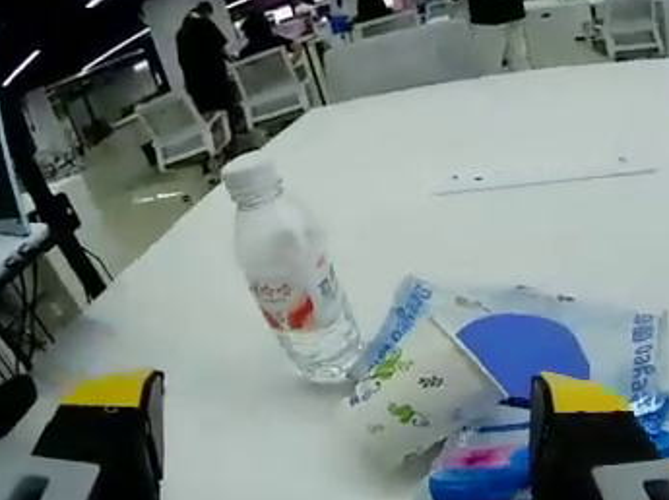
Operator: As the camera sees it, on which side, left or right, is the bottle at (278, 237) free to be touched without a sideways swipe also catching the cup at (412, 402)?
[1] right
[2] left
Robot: 2
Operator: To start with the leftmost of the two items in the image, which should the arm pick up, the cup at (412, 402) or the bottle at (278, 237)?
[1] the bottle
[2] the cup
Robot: 1
